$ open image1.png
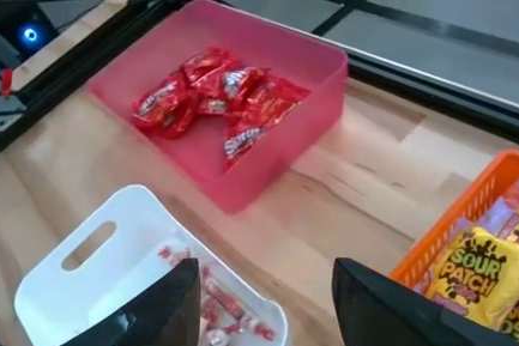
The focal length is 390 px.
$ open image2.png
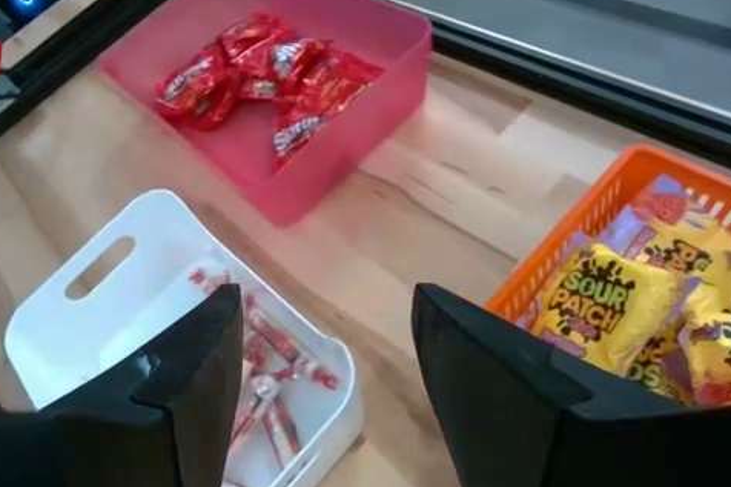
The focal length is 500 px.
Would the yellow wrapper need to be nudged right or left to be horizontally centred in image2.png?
left

